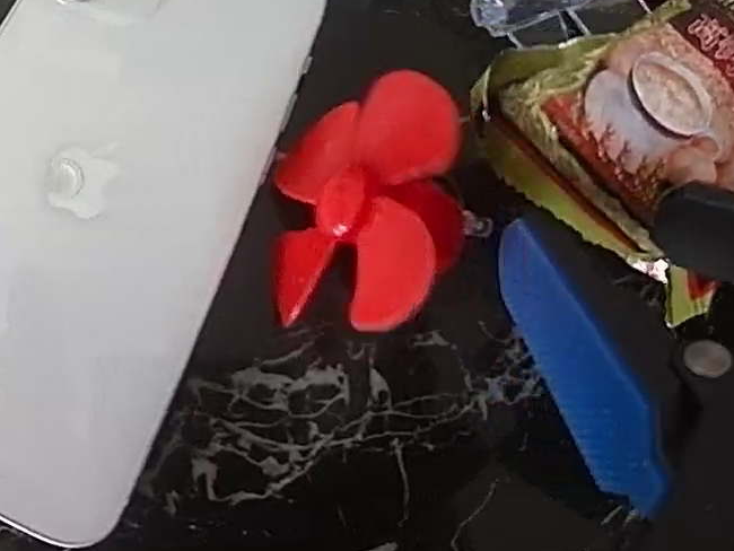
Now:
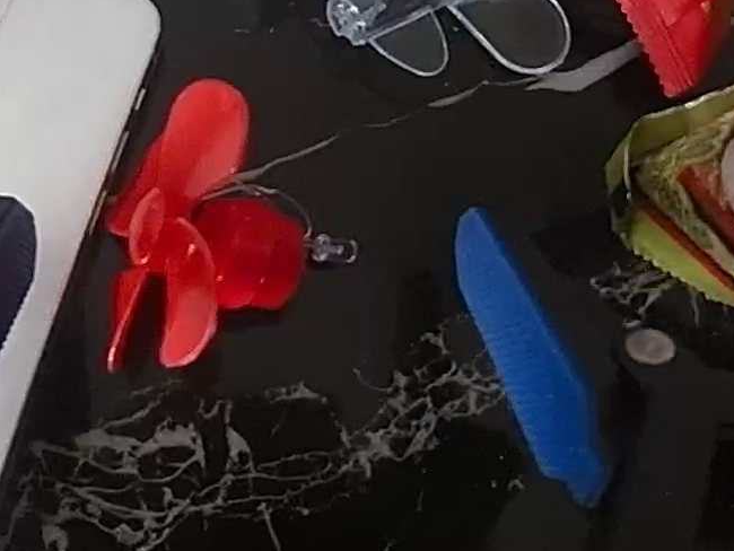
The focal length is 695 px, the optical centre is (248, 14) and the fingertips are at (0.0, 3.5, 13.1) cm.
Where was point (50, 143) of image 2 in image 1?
[224, 100]
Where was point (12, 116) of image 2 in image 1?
[185, 73]
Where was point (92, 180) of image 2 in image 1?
[265, 138]
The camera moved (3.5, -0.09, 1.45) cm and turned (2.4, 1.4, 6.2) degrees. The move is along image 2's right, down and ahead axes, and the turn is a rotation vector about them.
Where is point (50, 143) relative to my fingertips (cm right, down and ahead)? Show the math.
Same point in image 1: (224, 100)
Lens distortion: small
Corrected for the turn = (224, 100) rotated by (-2.4, -1.4, -6.2) degrees = (218, 133)
Shift in x = 218 − 50 = 168 px
Pixels from centre = 218 − 248 = -30 px
Depth = (focal length × move right − pixels from centre × move ahead) / shift = (695 × 3.5 − (-30) × 1.45) / 168 = (2432.5 − (-43.5)) / 168 = 2476 / 168 = 14.7 cm
Right of the camera ≈ -4.4 cm
Down from the camera ≈ 2.9 cm
From the fingertips = (right, down, depth) − fingertips = (-4.4, 2.9, 14.7) − (0.0, 3.5, 13.1) = (-4.4, -0.6, 1.6) cm
If I closed now, would that point be between the fingertips? no
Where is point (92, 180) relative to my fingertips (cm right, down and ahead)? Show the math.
Same point in image 1: (265, 138)
Lens distortion: small
Corrected for the turn = (265, 138) rotated by (-2.4, -1.4, -6.2) degrees = (263, 166)
Shift in x = 263 − 92 = 171 px
Pixels from centre = 263 − 248 = 15 px
Depth = (focal length × move right − pixels from centre × move ahead) / shift = (695 × 3.5 − 15 × 1.45) / 171 = (2432.5 − 21.75) / 171 = 2410.75 / 171 = 14.1 cm
Right of the camera ≈ -3.3 cm
Down from the camera ≈ 3.5 cm
From the fingertips = (right, down, depth) − fingertips = (-3.3, 3.5, 14.1) − (0.0, 3.5, 13.1) = (-3.3, 0.0, 1.0) cm
If I closed now, would that point be between the fingertips? maybe
